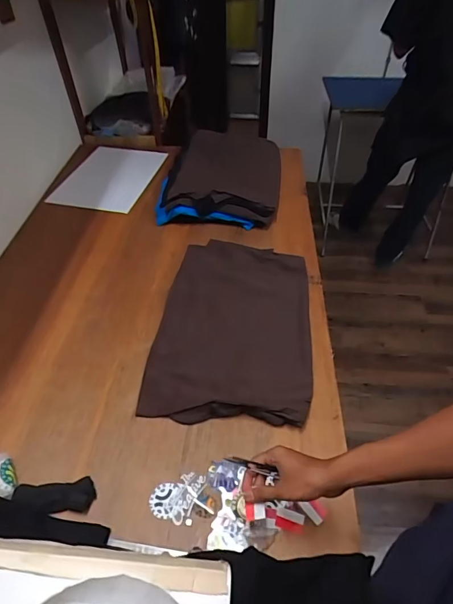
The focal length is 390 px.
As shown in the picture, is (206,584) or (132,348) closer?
(206,584)

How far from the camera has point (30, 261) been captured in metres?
1.13

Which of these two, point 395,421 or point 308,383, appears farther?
point 395,421

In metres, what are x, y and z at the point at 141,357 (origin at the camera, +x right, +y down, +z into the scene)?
(-0.189, 0.123, 0.868)

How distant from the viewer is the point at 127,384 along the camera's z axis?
32.42 inches

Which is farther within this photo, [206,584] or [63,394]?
[63,394]

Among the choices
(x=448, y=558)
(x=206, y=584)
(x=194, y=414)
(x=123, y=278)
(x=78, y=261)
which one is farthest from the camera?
(x=78, y=261)

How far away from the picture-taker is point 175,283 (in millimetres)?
1008

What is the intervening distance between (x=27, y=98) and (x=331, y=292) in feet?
5.22

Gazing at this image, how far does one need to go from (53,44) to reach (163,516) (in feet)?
5.25

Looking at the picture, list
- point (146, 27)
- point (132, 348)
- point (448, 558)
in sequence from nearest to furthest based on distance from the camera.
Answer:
point (448, 558)
point (132, 348)
point (146, 27)

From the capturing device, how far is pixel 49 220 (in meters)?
1.20

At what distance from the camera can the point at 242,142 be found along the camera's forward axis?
1431 mm

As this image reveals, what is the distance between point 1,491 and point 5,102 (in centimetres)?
123.1

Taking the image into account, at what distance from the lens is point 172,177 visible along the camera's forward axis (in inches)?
54.99

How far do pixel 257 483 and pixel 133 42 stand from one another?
6.240 feet

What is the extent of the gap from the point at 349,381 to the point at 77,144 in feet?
5.00

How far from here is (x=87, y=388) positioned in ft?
2.69

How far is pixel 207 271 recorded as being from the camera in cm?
104.0

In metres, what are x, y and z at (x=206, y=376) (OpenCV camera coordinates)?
(-0.042, 0.153, 0.807)

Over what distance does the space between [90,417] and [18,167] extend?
1181 millimetres

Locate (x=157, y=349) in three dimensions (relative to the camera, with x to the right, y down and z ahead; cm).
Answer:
(-15.6, 10.7, 88.1)

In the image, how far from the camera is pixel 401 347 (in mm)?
1885
